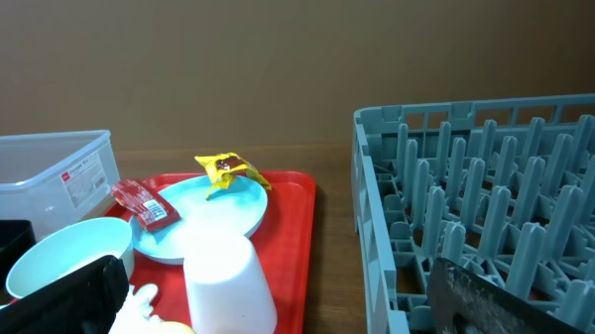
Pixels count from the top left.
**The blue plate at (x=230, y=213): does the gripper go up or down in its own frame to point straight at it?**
You'd move down.

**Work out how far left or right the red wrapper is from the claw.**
My estimate is 19 centimetres left.

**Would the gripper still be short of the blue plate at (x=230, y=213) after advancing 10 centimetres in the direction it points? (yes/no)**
Yes

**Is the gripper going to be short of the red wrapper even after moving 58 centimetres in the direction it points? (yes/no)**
No

